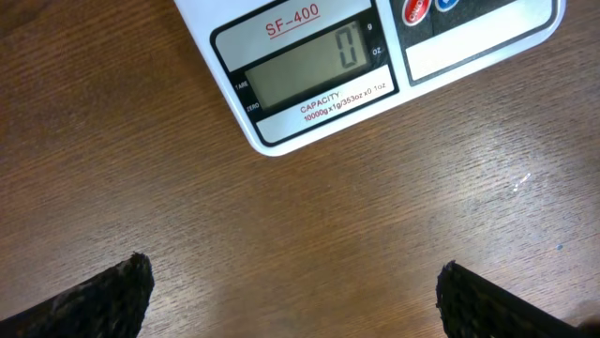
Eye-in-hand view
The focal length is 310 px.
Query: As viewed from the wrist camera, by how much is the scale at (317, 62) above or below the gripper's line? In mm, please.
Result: That's 56 mm up, gripper frame.
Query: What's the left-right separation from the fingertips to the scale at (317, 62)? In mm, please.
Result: About 8 mm right.
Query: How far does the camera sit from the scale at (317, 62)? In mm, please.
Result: 132 mm from the camera.
